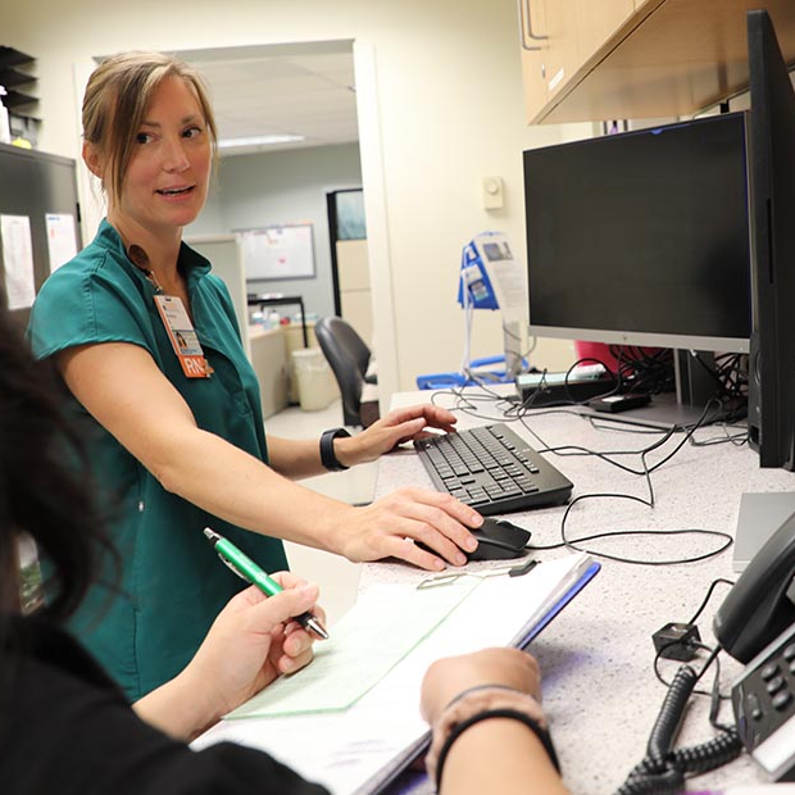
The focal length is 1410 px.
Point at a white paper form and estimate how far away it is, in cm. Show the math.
Pixel: (360, 650)
Opposite edges: (230, 717), (478, 578)
Apparent size = sqrt((478 - 230)^2 + (717 - 578)^2) = 284 px
Actual size ≈ 21.9 cm
Depth = focal length * actual size / apparent size = 1410 * 21.9 / 284 = 108.7 cm
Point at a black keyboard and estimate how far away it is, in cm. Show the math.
Pixel: (493, 471)
Opposite edges: (414, 448), (569, 491)
Apparent size = sqrt((569 - 414)^2 + (491 - 448)^2) = 161 px
Actual size ≈ 17.6 cm
Depth = focal length * actual size / apparent size = 1410 * 17.6 / 161 = 154.1 cm
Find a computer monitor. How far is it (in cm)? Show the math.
Pixel: (775, 245)
Opposite edges: (763, 10), (782, 464)
Apparent size = sqrt((782 - 763)^2 + (464 - 10)^2) = 454 px
Actual size ≈ 37.1 cm
Depth = focal length * actual size / apparent size = 1410 * 37.1 / 454 = 115.2 cm
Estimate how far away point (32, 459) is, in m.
0.769
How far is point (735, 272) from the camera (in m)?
1.661
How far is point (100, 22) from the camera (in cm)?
373.4
